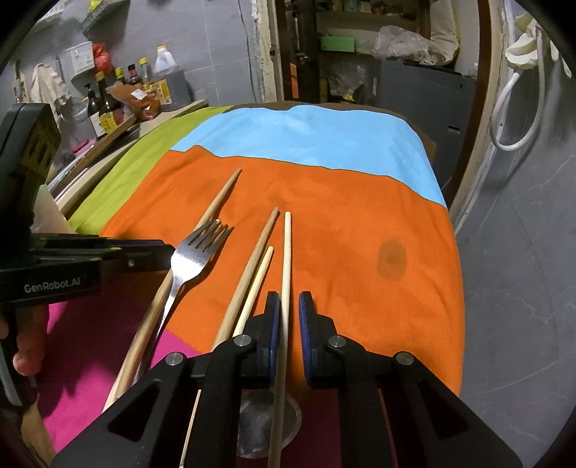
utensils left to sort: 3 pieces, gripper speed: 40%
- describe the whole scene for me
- A table with a brightly colour-blocked cover has wooden sticks and metal cutlery lying on it, with the gripper reaching in from the near side. Bottles and other items sit on a counter at the back left. The walls are grey tile, and there's a cluttered shelf area behind the table.
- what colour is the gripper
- Black
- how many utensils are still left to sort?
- There are 3 pieces left to sort.
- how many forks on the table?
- One
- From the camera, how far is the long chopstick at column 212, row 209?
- 186 mm
